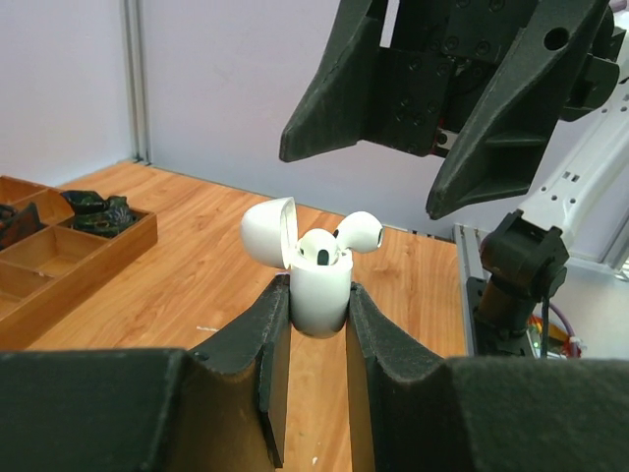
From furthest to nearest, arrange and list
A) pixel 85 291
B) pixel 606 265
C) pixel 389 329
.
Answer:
pixel 606 265, pixel 85 291, pixel 389 329

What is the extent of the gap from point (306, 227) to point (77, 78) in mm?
498

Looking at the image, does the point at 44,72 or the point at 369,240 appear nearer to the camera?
the point at 369,240

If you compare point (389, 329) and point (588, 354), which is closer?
point (389, 329)

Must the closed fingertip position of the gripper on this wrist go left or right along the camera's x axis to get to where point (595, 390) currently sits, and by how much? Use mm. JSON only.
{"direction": "right", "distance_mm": 24}

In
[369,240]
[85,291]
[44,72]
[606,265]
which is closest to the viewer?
[369,240]

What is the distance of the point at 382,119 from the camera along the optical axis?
0.210 metres

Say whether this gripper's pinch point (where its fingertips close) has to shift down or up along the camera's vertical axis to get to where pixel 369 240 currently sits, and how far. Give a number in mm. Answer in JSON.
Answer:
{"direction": "up", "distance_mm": 18}

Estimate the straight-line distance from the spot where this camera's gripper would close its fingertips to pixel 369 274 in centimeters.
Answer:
43.8

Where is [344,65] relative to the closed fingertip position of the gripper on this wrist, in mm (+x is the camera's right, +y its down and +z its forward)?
(11, -95, 19)

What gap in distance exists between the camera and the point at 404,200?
31.49 inches

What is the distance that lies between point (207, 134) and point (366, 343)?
2.772ft

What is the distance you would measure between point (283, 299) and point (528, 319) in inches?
18.20

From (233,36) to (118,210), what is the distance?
1.434ft

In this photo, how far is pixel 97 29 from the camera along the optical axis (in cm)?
70.5

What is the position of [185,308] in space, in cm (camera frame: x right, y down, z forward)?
(-16.2, 8.2, 45.7)

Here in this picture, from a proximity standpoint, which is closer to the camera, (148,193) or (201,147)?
(148,193)

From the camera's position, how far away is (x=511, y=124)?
0.149 meters

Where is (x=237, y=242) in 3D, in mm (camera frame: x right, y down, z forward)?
(-131, 5, 605)

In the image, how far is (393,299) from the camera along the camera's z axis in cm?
53.6

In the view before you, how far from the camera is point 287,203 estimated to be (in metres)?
0.128

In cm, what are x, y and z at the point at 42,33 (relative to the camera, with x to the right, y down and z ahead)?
(-44.4, -32.9, 60.7)

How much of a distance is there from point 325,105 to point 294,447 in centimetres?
28.7

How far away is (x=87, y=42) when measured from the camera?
0.691 m

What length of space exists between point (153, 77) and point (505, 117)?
0.859 metres

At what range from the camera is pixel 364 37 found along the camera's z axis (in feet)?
0.568

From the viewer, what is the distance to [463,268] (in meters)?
0.639
